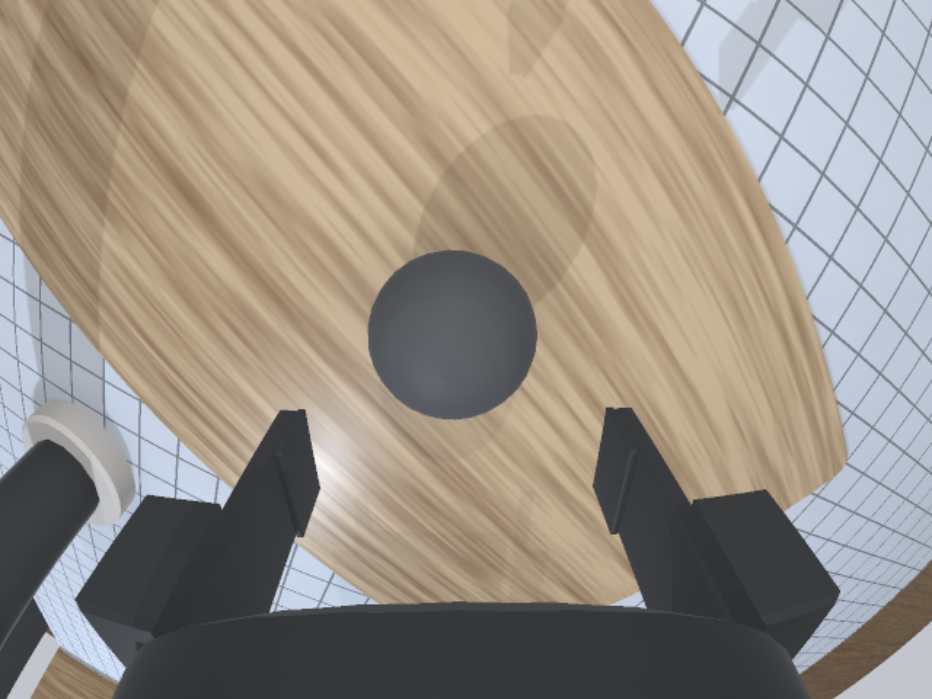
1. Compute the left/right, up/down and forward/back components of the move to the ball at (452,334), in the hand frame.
Left by 0.1cm; up by 1.6cm; forward by 3.3cm.
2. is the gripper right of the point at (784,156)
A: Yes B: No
B: No
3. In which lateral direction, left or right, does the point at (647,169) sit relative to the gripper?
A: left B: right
B: right
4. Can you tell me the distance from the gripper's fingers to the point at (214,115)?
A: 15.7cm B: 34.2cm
A: 15.7cm
